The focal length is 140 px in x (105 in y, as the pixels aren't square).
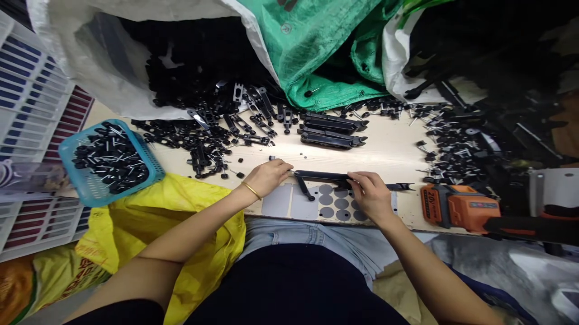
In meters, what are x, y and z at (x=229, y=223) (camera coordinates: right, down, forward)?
(-0.136, 0.182, 0.333)

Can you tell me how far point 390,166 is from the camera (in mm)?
356

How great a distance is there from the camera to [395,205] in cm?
33.4

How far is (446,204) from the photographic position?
0.940ft

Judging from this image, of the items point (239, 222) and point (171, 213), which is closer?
point (239, 222)

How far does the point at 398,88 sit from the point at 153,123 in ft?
2.131

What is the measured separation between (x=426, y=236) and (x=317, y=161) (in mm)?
399

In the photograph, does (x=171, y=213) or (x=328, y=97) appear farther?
(x=171, y=213)

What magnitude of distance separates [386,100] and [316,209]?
0.405 m

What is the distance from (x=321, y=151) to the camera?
368 millimetres

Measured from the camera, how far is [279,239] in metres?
0.309

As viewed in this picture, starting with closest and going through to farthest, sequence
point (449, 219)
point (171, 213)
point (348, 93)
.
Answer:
1. point (449, 219)
2. point (348, 93)
3. point (171, 213)

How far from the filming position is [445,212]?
28.5cm

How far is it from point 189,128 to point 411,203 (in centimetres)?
61.9

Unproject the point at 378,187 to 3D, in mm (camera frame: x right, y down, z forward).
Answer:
(159, 52, 249)

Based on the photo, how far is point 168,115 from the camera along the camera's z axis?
35.7 cm

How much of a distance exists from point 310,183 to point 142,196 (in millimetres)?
437

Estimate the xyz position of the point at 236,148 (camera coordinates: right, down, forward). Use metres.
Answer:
(-0.140, -0.057, 0.383)

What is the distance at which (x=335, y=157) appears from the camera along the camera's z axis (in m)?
0.362

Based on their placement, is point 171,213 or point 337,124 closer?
point 337,124

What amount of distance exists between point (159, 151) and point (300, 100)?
430 mm

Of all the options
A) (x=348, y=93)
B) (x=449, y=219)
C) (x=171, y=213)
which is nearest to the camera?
(x=449, y=219)

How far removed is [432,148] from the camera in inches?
13.81
